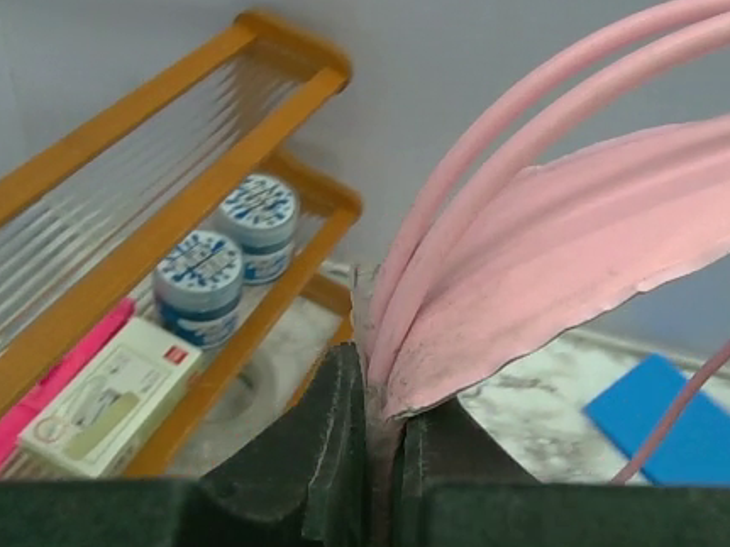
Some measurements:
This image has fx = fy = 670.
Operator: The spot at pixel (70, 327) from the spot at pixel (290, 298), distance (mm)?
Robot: About 233 millimetres.
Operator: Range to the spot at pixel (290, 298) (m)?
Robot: It's 0.569 metres away.
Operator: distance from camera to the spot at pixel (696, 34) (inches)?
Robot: Maybe 4.0 inches.
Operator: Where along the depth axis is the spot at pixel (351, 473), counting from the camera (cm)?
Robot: 8.7 centimetres from the camera.
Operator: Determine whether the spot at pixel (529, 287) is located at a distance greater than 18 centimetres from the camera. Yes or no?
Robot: no
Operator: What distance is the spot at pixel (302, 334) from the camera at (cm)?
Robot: Maybe 73.4 centimetres.
